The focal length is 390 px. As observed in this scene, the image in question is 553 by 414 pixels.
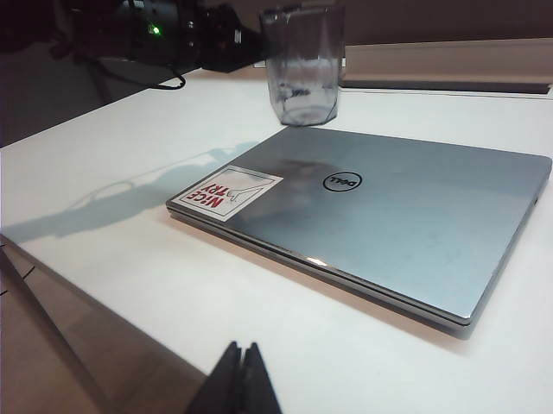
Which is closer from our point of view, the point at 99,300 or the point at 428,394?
the point at 428,394

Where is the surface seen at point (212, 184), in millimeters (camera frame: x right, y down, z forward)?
(-78, -25, 448)

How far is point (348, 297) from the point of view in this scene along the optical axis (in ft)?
0.966

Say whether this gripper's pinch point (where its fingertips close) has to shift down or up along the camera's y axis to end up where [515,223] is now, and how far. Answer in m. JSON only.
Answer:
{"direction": "up", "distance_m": 0.023}

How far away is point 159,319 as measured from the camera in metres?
0.311

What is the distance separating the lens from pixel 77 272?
0.386 meters

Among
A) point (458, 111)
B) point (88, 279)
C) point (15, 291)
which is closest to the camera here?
point (88, 279)

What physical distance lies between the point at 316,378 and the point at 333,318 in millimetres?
47

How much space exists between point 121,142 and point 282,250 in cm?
48.8

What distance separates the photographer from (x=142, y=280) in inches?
14.05

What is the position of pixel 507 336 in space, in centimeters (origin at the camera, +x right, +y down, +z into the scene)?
(14.0, 8.1, 24.4)

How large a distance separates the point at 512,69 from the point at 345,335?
575 millimetres

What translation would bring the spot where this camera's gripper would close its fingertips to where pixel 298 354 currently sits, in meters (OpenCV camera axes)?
(0.020, 0.061, 0.165)

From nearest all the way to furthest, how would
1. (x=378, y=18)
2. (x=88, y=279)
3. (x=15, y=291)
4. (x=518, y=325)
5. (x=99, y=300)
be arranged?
(x=518, y=325) < (x=99, y=300) < (x=88, y=279) < (x=378, y=18) < (x=15, y=291)

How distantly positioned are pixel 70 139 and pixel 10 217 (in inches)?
11.82

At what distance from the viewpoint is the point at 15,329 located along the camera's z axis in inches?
58.01

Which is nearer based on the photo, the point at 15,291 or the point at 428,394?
the point at 428,394

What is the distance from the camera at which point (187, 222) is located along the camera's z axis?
42.6cm

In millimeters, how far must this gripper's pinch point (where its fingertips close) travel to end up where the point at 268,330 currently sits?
192

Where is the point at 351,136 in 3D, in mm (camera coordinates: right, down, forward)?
(87, -87, 492)

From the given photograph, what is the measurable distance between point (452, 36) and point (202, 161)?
49.0 cm

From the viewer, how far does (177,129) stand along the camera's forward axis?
2.300 feet

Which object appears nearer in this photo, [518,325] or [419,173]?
[518,325]

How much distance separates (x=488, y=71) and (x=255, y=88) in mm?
444

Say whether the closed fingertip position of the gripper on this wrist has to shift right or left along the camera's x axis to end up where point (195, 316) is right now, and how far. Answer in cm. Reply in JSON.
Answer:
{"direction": "left", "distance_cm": 5.8}

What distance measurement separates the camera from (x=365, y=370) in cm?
24.2

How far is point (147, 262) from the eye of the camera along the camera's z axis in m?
0.379
